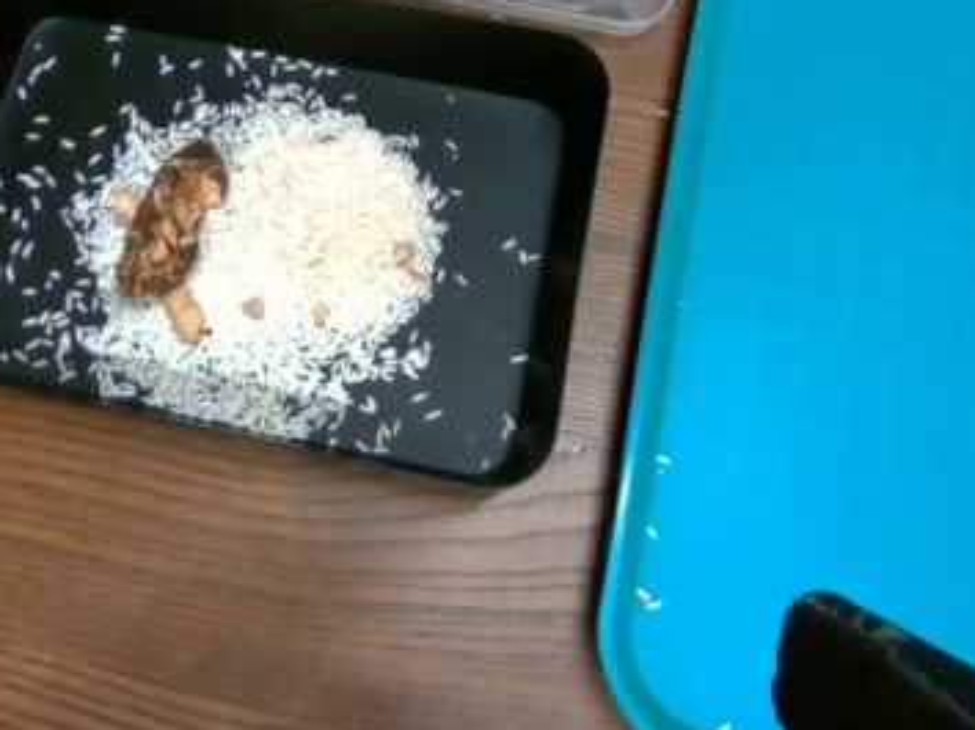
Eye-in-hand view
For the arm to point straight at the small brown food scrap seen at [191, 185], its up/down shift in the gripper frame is 4.3 cm down.
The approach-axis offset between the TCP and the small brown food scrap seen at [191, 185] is 28.1 cm.
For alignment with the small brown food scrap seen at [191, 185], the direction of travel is left.
